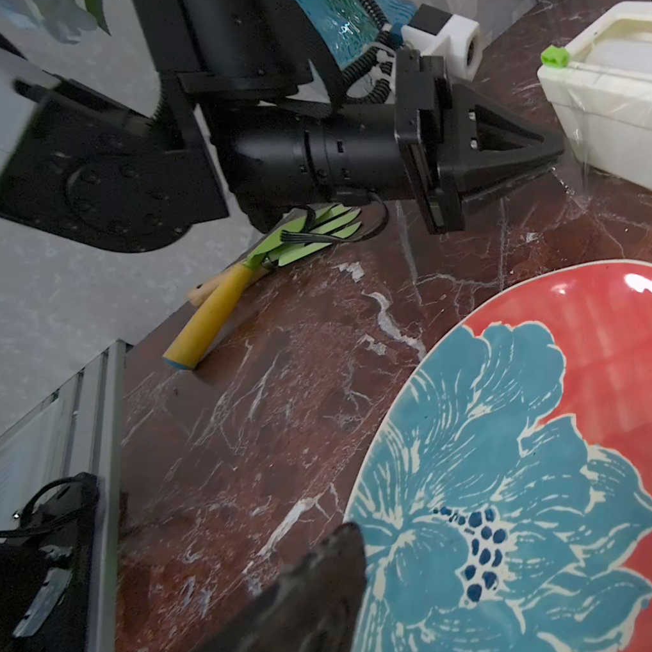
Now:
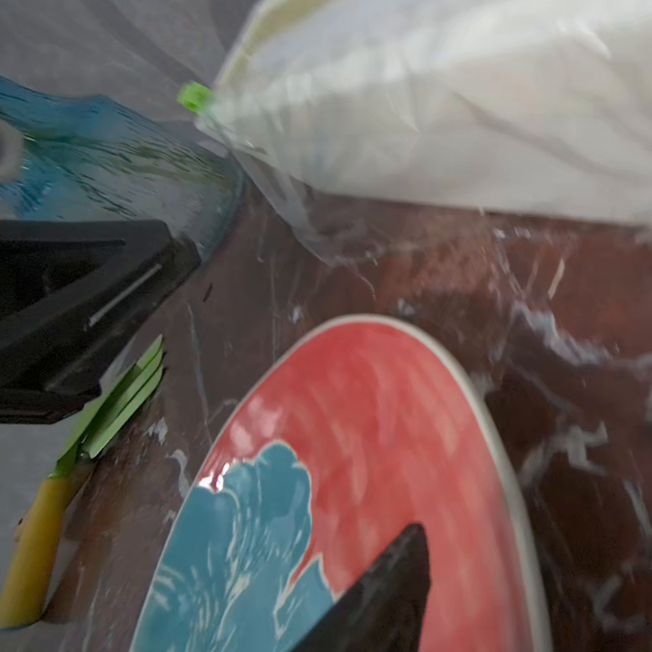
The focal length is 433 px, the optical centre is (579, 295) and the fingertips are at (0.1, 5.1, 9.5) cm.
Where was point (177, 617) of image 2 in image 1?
[424, 410]
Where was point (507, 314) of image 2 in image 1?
out of view
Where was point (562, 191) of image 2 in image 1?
out of view
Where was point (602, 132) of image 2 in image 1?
out of view
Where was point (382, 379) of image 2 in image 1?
out of view
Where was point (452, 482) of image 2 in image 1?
out of view
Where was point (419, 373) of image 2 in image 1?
out of view
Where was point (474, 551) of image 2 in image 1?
out of view
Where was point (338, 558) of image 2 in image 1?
[593, 422]
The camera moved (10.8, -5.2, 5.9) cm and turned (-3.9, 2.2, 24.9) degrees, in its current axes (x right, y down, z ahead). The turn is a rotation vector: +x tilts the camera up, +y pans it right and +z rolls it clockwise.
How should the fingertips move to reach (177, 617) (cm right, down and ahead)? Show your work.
Same point in image 1: (424, 410)
Lens distortion: small
Corrected for the turn = (424, 410) rotated by (3.9, -2.2, -24.9) degrees = (465, 438)
Parallax in x = 465 − 177 = 288 px
Pixels from centre = 465 − 579 = -114 px
Depth = (focal length × move right − pixels from centre × move ahead) ÷ parallax = (433 × 10.8 − (-114) × 5.9) ÷ 288 = (4676.4 − (-672.6)) ÷ 288 = 5349 ÷ 288 = 18.6 cm
Right of the camera ≈ -17.3 cm
Down from the camera ≈ 13.0 cm
From the fingertips = (right, down, depth) − fingertips = (-17.3, 13.0, 18.6) − (0.1, 5.1, 9.5) = (-17.4, 7.9, 9.1) cm
Would the fingertips close on that exact spot? no
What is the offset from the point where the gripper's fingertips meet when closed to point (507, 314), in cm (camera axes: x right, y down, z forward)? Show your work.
Same point in image 1: out of view, so can't triangulate
Estimated depth ≈ 16.6 cm
Right of the camera = (x − centre x) × depth ÷ focal length = (507 − 579) × 16.6 ÷ 433 = -2.8 cm
Down from the camera = (y − centre y) × depth ÷ focal length = (314 − 295) × 16.6 ÷ 433 = 0.7 cm
From the fingertips = (right, down, depth) − fingertips = (-2.8, 0.7, 16.6) − (0.1, 5.1, 9.5) = (-2.9, -4.4, 7.1) cm
Would the fingertips close on that exact spot? no
